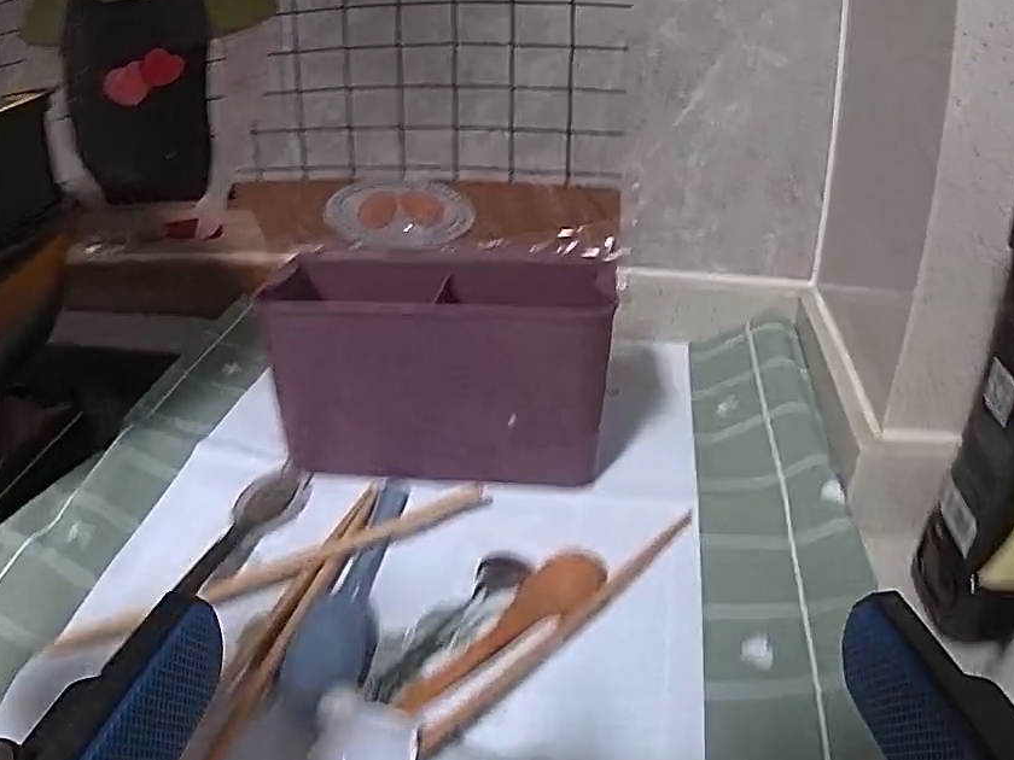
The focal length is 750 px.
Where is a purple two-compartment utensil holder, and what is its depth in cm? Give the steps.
Position in the image: (444, 372)
Edges: (267, 351), (608, 370)
Apparent span = sqrt((608 - 267)^2 + (370 - 351)^2) = 342 px
Actual span: about 18.2 cm
Distance = focal length * actual span / apparent span = 750 * 18.2 / 342 = 39.9 cm
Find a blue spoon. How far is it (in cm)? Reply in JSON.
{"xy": [333, 637], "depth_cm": 29.8}
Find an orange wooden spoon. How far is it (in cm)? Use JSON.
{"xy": [526, 613], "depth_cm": 32.4}
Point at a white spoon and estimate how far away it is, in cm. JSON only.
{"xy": [357, 758], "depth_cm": 24.0}
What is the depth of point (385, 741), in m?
0.246
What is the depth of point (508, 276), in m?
0.431
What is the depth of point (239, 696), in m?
0.278
